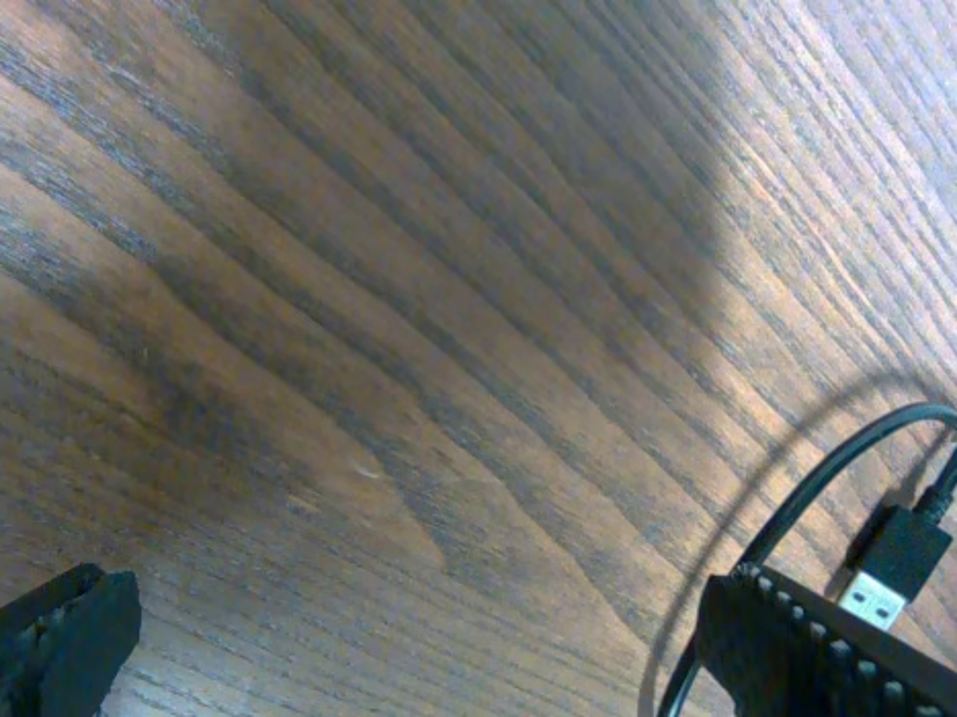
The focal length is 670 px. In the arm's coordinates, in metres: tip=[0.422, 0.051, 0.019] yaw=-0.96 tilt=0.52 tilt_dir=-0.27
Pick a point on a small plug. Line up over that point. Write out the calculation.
Small plug: at (900, 552)
Spot straight below the gripper: (357, 534)
Gap right in the picture ≈ 0.147 m
Gap up in the picture ≈ -0.025 m
Picture right, in the arm's axes = (cos(yaw), sin(yaw)) = (cos(-0.96), sin(-0.96)) = (0.574, -0.819)
Picture up, in the arm's axes = (-sin(yaw), cos(yaw)) = (0.819, 0.574)
Move = gap right * picture right + gap up * picture up = 0.147 * (0.574, -0.819) + (-0.025) * (0.819, 0.574) = (0.064, -0.135) m
New position = tip + move = (0.422, 0.051) + (0.064, -0.135) = (0.486, -0.084) m
Length of the move = sqrt(0.064^2 + (-0.135)^2) = 0.149 m
Lined up before moving (within 0.02 m)? 0.149 >= 0.02, so no
